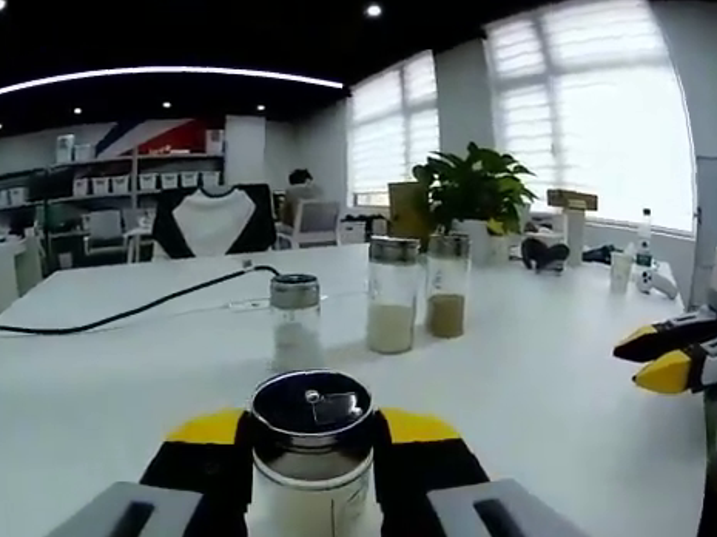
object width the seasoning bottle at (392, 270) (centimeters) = 5.0
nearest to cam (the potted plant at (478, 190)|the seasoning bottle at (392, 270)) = seasoning bottle
